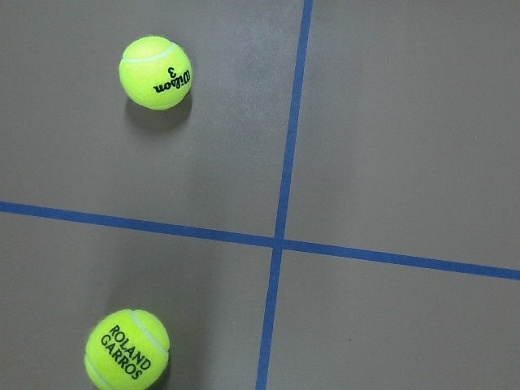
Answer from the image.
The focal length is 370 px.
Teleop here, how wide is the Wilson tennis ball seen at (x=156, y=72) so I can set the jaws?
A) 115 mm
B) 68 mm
B)
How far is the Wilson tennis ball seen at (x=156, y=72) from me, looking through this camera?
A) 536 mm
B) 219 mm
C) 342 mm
C)
